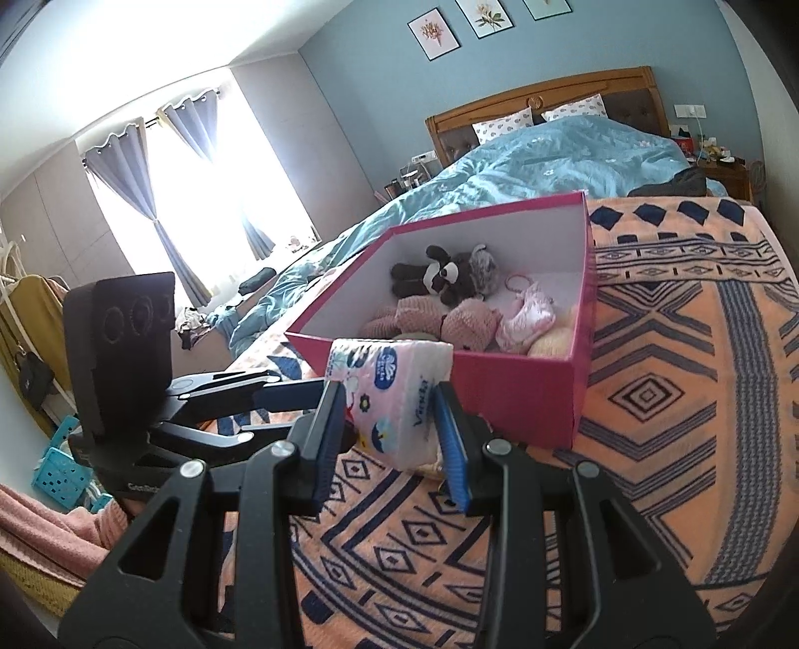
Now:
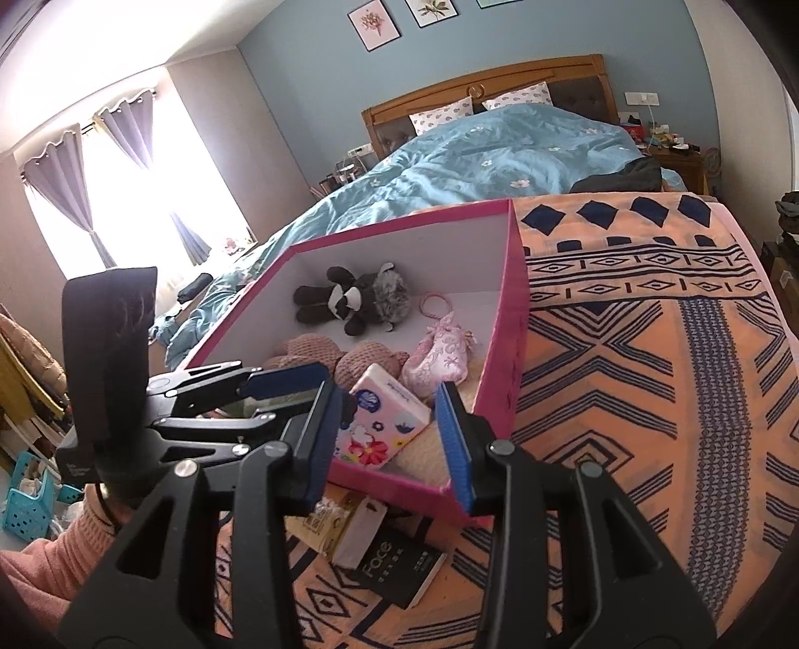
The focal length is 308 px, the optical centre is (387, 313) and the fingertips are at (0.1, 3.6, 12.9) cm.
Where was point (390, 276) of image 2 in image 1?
[484, 254]
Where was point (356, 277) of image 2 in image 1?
[452, 255]
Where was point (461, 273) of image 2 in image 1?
[544, 254]
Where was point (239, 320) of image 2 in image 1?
[337, 292]
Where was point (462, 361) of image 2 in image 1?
[550, 309]
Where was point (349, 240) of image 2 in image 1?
[448, 223]
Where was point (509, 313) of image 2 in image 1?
[586, 285]
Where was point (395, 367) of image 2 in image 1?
[493, 322]
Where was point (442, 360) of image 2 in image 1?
[535, 309]
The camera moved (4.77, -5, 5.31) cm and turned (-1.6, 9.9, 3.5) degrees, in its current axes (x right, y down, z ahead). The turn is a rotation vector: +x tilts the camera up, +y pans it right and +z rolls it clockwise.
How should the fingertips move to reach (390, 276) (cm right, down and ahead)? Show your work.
Match in image 1: (484, 254)
Lens distortion: too large to triangulate
Depth ≈ 32.7 cm
Right of the camera = (x - centre x) × depth / focal length = (390 - 387) × 32.7 / 308 = 0.3 cm
Down from the camera = (y - centre y) × depth / focal length = (276 - 313) × 32.7 / 308 = -3.9 cm
From the fingertips = (right, down, depth) - fingertips = (0.3, -3.9, 32.7) - (0.1, 3.6, 12.9) = (0.2, -7.5, 19.8) cm
Is that point where the fingertips would close? no
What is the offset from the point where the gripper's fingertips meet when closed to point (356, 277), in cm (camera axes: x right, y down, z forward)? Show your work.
Match in image 1: (452, 255)
Lens distortion: small
Corrected for the turn = (452, 255) rotated by (1.6, -9.9, -3.5) degrees = (394, 245)
Shift in x = 394 - 356 = 38 px
Pixels from centre = 394 - 387 = 7 px
Depth = (focal length × move right - pixels from centre × move ahead) / shift = (308 × 4.77 - 7 × 5.31) / 38 = (1469.16 - 37.17) / 38 = 1431.99 / 38 = 37.7 cm
Right of the camera = (x - centre x) × depth / focal length = (356 - 387) × 37.7 / 308 = -3.8 cm
Down from the camera = (y - centre y) × depth / focal length = (277 - 313) × 37.7 / 308 = -4.4 cm
From the fingertips = (right, down, depth) - fingertips = (-3.8, -4.4, 37.7) - (0.1, 3.6, 12.9) = (-3.9, -8.0, 24.8) cm
Is that point where the fingertips would close? no
